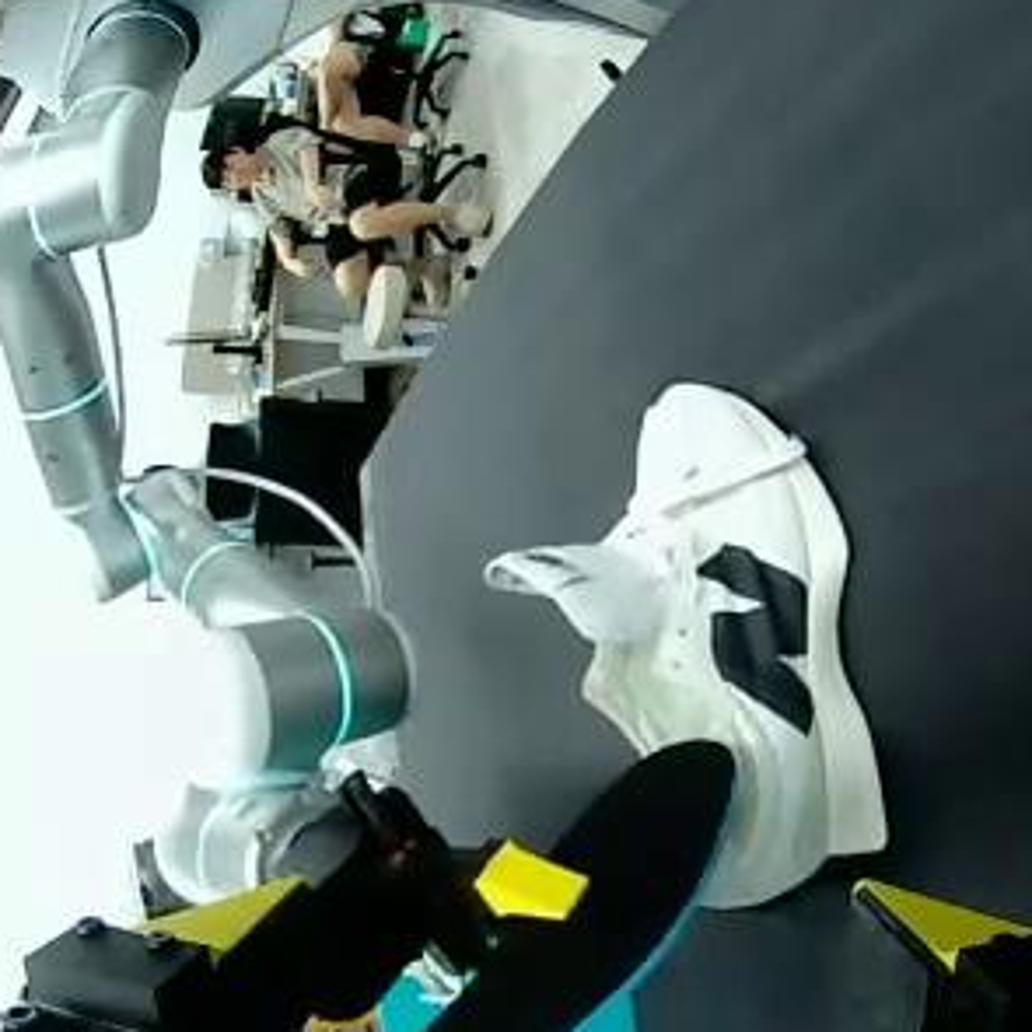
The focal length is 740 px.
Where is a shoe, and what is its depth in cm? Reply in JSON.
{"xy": [736, 652], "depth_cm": 34.1}
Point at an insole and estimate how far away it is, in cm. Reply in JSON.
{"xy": [519, 984], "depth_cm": 24.4}
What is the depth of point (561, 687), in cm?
64.1
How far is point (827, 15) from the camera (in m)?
0.327
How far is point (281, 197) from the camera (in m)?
2.542
